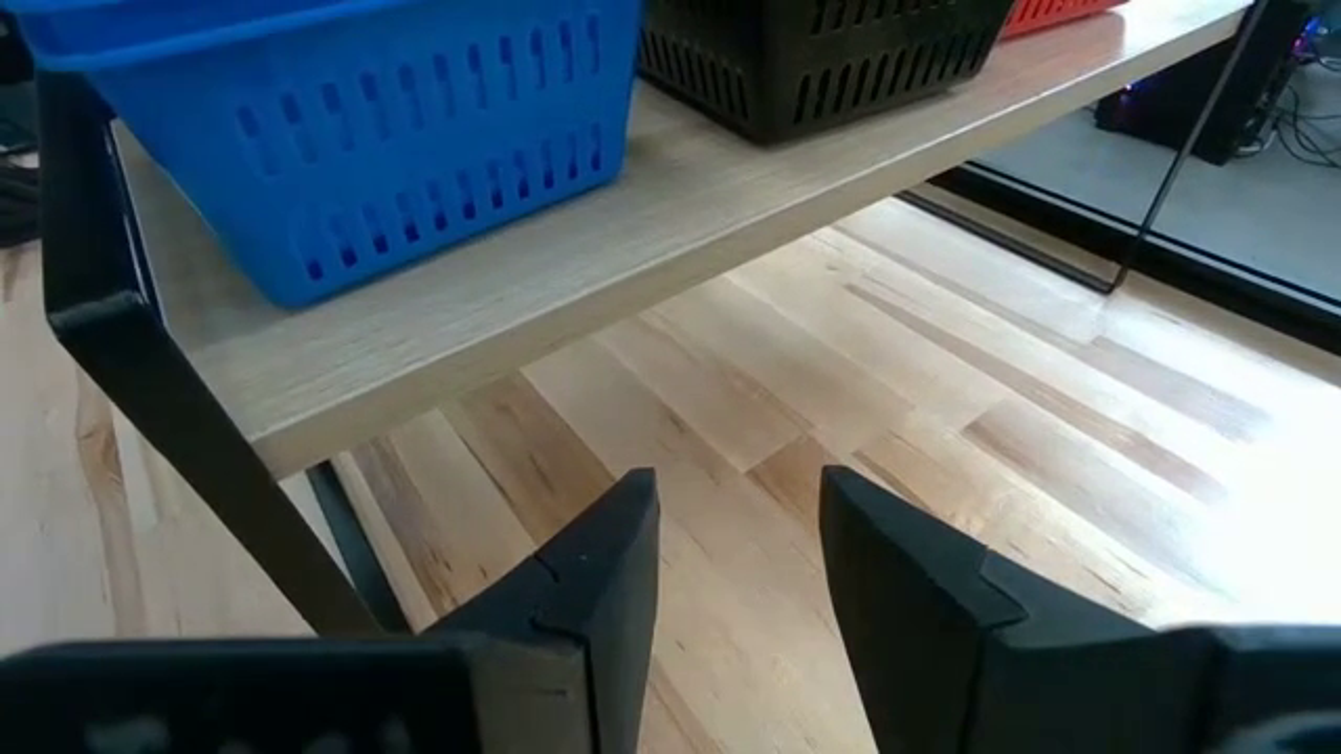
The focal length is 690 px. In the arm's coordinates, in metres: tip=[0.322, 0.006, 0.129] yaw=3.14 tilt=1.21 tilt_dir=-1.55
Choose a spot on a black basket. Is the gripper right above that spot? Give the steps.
Black basket: at (788, 65)
Where the gripper would land: below the image
Error right in the image ≈ 0.018 m
Error up in the image ≈ 0.116 m
Image right, in the arm's axes = (cos(yaw), sin(yaw)) = (cos(3.14), sin(3.14)) = (-1.000, 0.002)
Image up, in the arm's axes = (-sin(yaw), cos(yaw)) = (-0.002, -1.000)
Move = error right * image right + error up * image up = 0.018 * (-1.000, 0.002) + 0.116 * (-0.002, -1.000) = (-0.018, -0.116) m
Target = tip + move = (0.322, 0.006) + (-0.018, -0.116) = (0.304, -0.110) m
Length of the move = sqrt((-0.018)^2 + (-0.116)^2) = 0.117 m
Lined up (within 0.02 m)? 0.117 >= 0.02, so no
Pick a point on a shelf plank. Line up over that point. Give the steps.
Shelf plank: at (323, 373)
Where the gripper would land: below the image
Error right in the image ≈ -0.081 m
Error up in the image ≈ 0.032 m
Image right, in the arm's axes = (cos(yaw), sin(yaw)) = (cos(3.14), sin(3.14)) = (-1.000, 0.002)
Image up, in the arm's axes = (-sin(yaw), cos(yaw)) = (-0.002, -1.000)
Move = error right * image right + error up * image up = -0.081 * (-1.000, 0.002) + 0.032 * (-0.002, -1.000) = (0.081, -0.032) m
Target = tip + move = (0.322, 0.006) + (0.081, -0.032) = (0.403, -0.026) m
Length of the move = sqrt(0.081^2 + (-0.032)^2) = 0.087 m
Lined up to begin with (within 0.02 m)? 0.087 >= 0.02, so no
